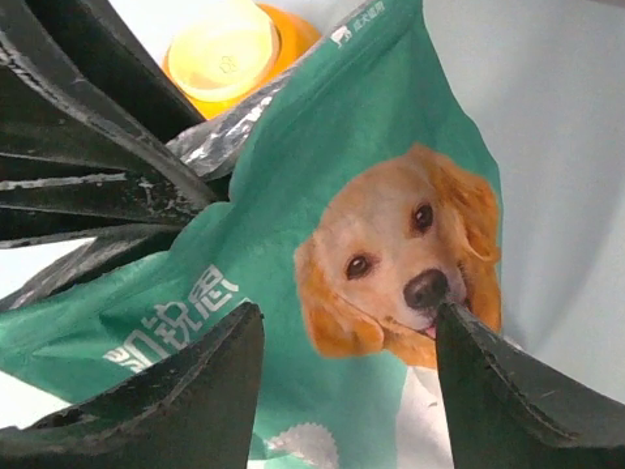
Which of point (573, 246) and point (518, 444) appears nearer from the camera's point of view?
point (518, 444)

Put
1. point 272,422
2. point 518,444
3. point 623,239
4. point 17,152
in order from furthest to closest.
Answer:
point 623,239 → point 272,422 → point 17,152 → point 518,444

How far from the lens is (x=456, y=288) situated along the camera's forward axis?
0.26 meters

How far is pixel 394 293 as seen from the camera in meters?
0.25

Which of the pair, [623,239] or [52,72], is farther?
[623,239]

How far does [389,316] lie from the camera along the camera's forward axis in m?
0.25

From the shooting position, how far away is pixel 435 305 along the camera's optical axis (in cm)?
25.2

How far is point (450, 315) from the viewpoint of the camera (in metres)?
0.13

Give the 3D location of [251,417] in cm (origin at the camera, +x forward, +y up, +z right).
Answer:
(13.5, -4.4, -1.5)

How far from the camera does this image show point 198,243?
7.70 inches

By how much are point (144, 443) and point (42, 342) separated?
12.5cm

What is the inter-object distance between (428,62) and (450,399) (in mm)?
165

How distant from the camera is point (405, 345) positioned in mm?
261

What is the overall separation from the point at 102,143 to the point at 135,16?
0.68 metres

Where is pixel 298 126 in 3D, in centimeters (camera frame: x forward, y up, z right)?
(21.0, 4.0, -0.5)

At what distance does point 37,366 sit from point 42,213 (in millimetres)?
48

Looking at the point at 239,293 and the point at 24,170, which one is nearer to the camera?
the point at 24,170

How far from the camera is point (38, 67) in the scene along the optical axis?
144 millimetres

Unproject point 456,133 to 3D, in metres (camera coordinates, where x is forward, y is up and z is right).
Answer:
(0.258, 0.047, 0.067)

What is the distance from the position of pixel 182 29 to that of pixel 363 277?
1.754ft

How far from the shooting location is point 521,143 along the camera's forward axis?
55.7 centimetres

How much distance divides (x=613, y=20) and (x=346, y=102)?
0.52 m

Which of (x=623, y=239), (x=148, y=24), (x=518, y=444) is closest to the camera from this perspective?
(x=518, y=444)
